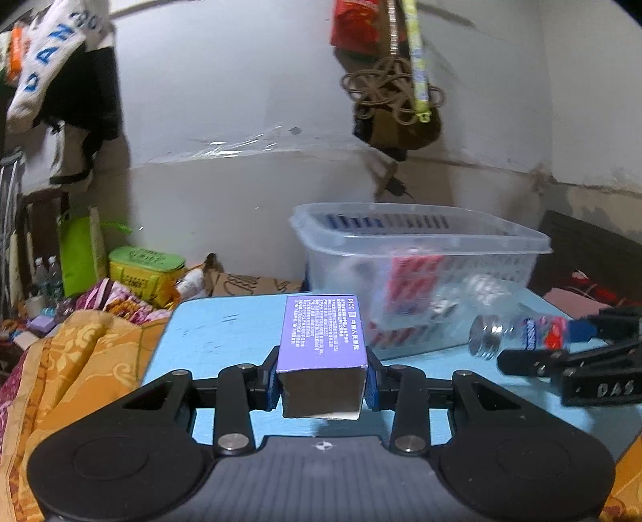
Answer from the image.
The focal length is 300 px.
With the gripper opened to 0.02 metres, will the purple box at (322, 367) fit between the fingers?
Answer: no
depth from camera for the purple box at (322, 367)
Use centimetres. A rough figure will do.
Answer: roughly 11 centimetres
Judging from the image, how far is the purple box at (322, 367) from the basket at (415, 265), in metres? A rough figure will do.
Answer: roughly 0.15 metres
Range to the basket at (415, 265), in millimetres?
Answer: roughly 237 millimetres
